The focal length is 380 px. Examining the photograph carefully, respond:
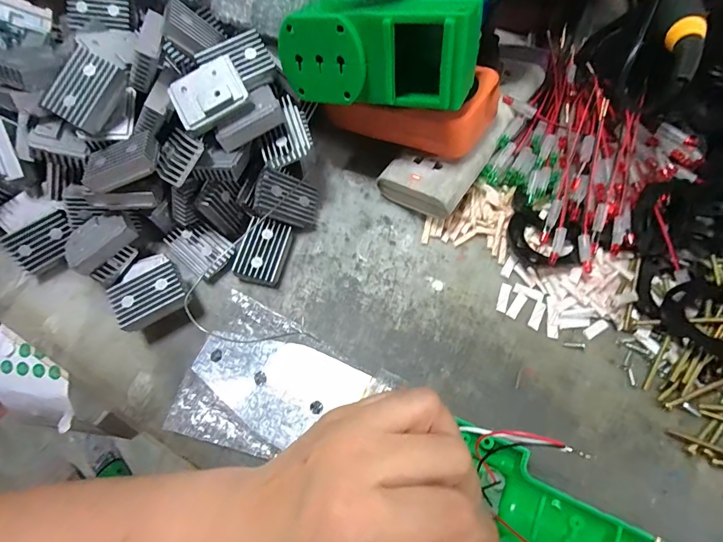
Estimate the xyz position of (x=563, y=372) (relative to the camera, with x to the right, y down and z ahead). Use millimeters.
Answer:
(135, 68, 251)

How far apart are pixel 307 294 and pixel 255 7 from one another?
0.195 m

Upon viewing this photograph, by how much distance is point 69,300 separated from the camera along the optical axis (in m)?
0.277

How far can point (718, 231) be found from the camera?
0.282m

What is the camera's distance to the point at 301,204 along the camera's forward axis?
283mm

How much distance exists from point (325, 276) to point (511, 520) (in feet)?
0.622

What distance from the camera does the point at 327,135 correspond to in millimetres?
315

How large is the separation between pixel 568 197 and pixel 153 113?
288mm

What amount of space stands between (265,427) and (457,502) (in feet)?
0.415

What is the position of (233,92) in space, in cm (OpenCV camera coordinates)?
(-7.8, -10.9, 23.0)

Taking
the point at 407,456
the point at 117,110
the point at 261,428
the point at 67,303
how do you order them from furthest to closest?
the point at 67,303
the point at 117,110
the point at 261,428
the point at 407,456

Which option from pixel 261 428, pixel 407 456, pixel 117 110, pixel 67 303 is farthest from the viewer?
pixel 67 303

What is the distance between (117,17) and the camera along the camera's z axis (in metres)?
0.286

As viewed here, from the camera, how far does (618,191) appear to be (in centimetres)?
25.8

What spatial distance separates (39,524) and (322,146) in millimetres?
310

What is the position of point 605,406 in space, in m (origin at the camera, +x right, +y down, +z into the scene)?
(0.159, 0.088, 0.244)

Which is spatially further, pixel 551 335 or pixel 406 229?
pixel 406 229

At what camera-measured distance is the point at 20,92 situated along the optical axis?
232mm

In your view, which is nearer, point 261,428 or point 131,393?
point 261,428

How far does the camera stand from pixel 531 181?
10.98 inches

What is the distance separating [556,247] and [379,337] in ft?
0.447

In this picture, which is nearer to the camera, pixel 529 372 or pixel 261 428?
pixel 261 428

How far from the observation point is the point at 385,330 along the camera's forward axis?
10.42 inches
